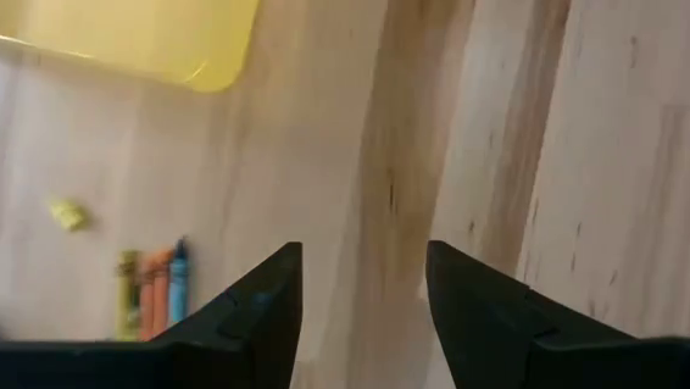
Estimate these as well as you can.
From where this photo was taken, how far away is point (26, 189)?
a. 0.442 m b. 0.237 m c. 0.127 m d. 0.822 m
Answer:
b.
How much distance separates the camera from point (456, 31)?
a. 0.200 m b. 0.113 m
Answer:
a.
Range to point (680, 283)?
a. 0.325 m b. 0.183 m c. 0.579 m d. 1.029 m
Answer:
b.
How far from the camera would you say point (252, 79) is?
a. 0.359 m b. 0.216 m
Answer:
b.
How far away does point (166, 74) sit from the point where this was shot?
a. 0.224 m b. 0.143 m
Answer:
a.
Quick one: depth of point (263, 235)?
a. 0.323 m b. 0.487 m c. 0.214 m
Answer:
c.
dist point (40, 295) to point (166, 74)?
a. 0.157 m b. 0.039 m c. 0.079 m
Answer:
a.
What's the camera's distance to point (40, 295)?
a. 0.235 m b. 0.118 m c. 0.466 m
Answer:
a.
